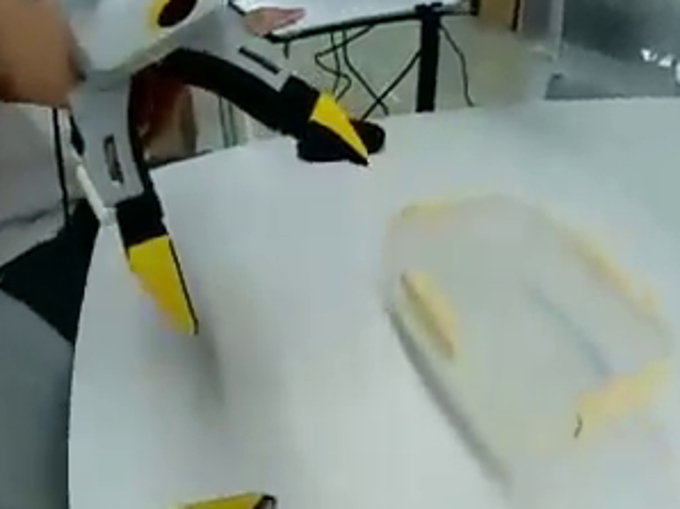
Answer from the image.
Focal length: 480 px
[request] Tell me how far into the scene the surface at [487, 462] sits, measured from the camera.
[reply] Estimated at 23.7 cm.
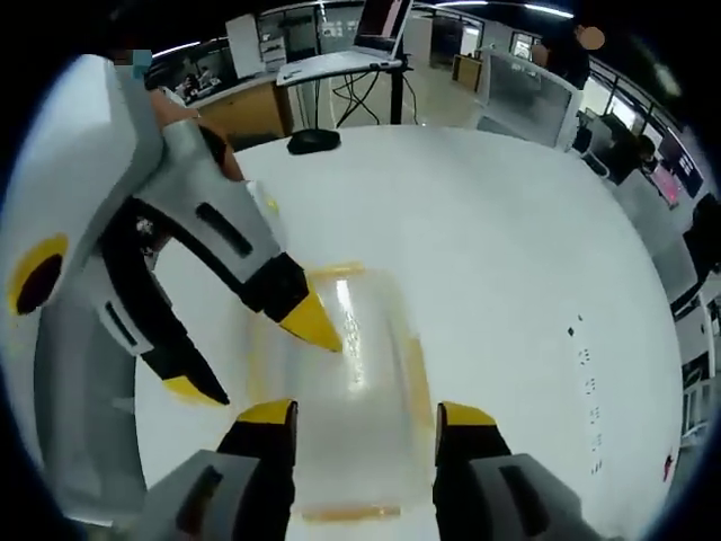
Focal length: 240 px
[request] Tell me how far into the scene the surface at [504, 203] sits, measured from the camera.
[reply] Estimated at 30.9 cm.
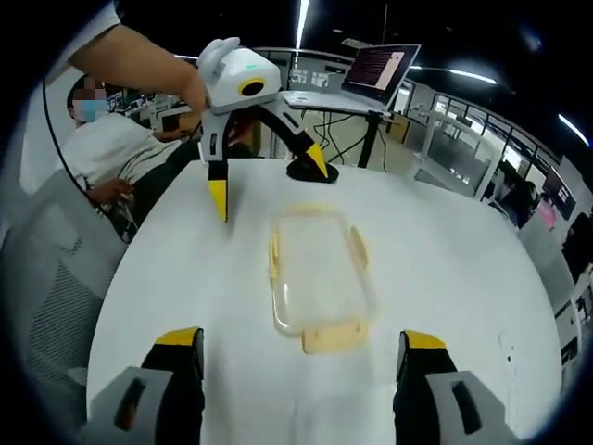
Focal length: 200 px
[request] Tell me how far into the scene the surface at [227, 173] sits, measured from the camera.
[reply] Estimated at 19.9 cm.
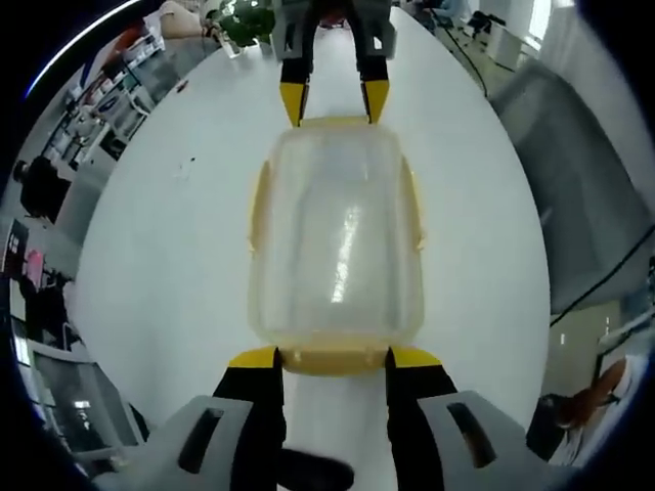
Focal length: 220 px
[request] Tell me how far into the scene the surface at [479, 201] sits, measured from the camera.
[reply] Estimated at 23.0 cm.
